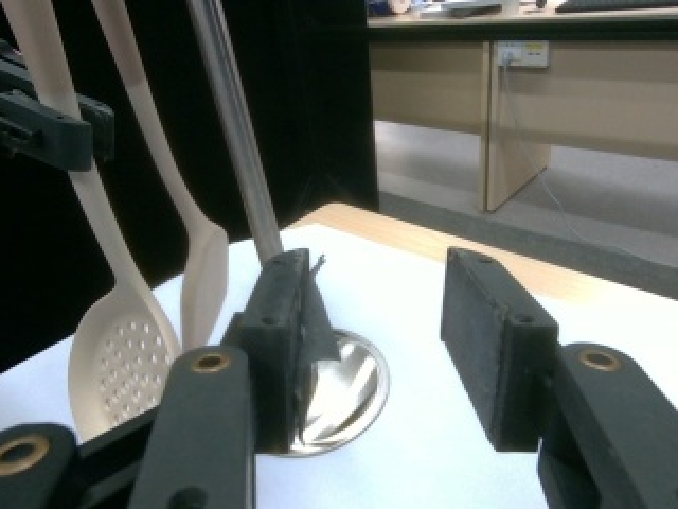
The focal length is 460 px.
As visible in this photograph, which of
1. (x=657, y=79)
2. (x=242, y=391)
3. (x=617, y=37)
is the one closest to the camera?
(x=242, y=391)

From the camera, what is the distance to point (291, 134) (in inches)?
57.34

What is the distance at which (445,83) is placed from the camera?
5.812ft

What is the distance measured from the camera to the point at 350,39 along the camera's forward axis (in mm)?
1304

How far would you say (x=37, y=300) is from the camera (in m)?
0.961

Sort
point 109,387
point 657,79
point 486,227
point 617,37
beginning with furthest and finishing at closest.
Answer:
point 486,227 > point 657,79 > point 617,37 > point 109,387

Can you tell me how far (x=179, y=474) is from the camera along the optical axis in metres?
0.049

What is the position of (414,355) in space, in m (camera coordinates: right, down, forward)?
(0.070, 0.094, 0.429)

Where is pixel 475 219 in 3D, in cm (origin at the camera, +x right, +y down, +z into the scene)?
(56.0, -14.3, 189.3)

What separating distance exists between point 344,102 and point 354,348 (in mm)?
1103

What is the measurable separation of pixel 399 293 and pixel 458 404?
15.5 centimetres

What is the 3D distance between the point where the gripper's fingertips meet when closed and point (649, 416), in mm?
65

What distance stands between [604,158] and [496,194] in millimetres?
721

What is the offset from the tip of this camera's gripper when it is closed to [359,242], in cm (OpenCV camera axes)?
(1.8, -2.2, 49.6)

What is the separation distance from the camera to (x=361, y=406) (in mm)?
383

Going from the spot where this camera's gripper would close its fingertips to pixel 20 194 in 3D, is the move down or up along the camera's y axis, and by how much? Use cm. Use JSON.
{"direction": "up", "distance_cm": 12.3}

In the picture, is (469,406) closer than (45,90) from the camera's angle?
No

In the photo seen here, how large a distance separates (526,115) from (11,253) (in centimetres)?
157.2

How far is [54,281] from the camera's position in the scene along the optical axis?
0.974m

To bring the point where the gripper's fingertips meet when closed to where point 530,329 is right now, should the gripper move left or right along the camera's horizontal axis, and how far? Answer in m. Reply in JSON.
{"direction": "right", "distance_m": 0.021}

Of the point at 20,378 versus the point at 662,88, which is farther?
the point at 662,88

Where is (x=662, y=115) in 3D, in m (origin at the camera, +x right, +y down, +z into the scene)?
(0.945, -0.406, 1.344)

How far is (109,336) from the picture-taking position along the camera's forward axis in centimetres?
26.5

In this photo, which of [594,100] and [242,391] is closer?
[242,391]

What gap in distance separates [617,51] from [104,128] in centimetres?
154.7

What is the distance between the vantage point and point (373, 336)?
1.501 ft

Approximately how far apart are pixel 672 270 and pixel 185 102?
154.1cm
